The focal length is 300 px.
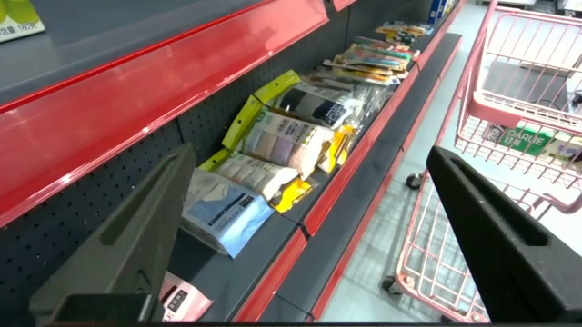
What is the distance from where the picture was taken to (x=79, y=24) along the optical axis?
175 mm

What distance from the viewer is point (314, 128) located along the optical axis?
666 millimetres

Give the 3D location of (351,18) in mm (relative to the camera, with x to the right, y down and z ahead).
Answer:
(241, -587, 1172)

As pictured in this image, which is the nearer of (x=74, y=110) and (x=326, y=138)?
(x=74, y=110)

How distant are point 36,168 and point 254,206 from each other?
43.7 cm

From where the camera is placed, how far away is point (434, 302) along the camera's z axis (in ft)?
2.820

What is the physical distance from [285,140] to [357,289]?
0.612 meters

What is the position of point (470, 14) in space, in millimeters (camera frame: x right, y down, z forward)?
(1905, -1614, 3129)

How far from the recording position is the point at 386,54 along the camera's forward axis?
1.107 m

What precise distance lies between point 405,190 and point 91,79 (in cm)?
131.4

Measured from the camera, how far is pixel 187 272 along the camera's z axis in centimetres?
50.0

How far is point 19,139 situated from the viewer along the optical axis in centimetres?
12.1

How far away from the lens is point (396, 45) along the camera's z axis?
120.7cm

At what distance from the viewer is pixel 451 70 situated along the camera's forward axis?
83.39 inches

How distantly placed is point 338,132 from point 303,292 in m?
0.480

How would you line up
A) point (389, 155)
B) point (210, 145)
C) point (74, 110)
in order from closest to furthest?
point (74, 110)
point (210, 145)
point (389, 155)

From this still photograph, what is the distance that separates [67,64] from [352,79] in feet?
3.019

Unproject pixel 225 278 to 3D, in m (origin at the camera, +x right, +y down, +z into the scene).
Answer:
(-0.107, 0.185, 0.496)

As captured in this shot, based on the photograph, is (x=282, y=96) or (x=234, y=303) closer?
(x=234, y=303)

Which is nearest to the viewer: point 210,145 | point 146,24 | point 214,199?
point 146,24

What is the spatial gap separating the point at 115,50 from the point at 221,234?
0.395 m

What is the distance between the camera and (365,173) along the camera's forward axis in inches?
47.23
